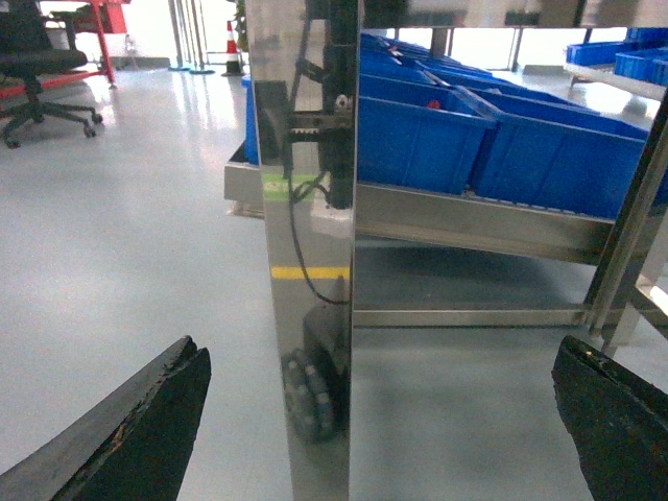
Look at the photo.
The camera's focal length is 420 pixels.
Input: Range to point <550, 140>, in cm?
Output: 82.4 cm.
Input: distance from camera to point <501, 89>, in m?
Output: 1.466 m.
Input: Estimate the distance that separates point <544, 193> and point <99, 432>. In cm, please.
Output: 96.0 cm.
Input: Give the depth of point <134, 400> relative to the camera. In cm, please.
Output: 7.5 cm.
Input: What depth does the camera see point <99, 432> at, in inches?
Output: 2.7 in.
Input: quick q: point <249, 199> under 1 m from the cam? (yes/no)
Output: Yes.
